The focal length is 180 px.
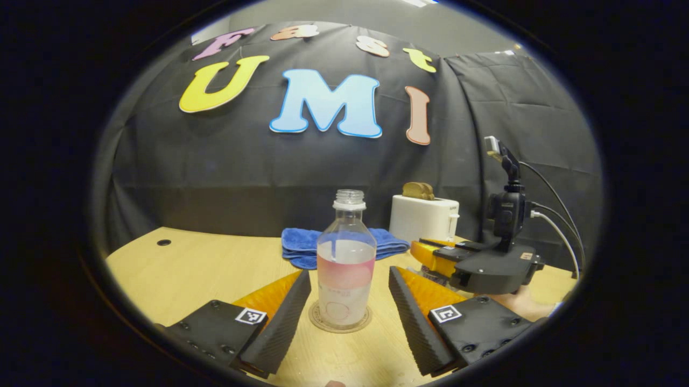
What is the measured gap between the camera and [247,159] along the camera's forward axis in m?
0.459

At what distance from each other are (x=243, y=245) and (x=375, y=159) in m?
0.527

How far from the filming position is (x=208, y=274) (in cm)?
25.0

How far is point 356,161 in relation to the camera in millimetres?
545

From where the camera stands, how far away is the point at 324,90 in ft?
1.609

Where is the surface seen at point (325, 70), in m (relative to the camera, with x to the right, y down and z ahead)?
(-0.072, -0.565, 0.484)

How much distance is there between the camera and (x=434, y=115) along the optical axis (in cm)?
61.8

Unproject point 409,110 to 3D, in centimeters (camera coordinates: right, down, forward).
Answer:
(26.5, -40.9, 58.0)

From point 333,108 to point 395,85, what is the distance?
0.331 m

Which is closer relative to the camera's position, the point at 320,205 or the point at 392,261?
the point at 392,261

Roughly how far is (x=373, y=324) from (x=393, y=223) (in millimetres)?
413

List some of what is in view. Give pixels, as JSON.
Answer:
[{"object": "tabletop", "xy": [205, 269]}, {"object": "round coaster", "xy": [340, 329]}, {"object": "water bottle", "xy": [345, 263]}]

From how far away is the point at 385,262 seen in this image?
404 millimetres

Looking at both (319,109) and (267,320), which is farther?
(319,109)

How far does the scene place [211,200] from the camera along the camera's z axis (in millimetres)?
438

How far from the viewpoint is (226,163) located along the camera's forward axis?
0.440 m

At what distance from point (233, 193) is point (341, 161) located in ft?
1.189

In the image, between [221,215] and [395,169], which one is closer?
[221,215]
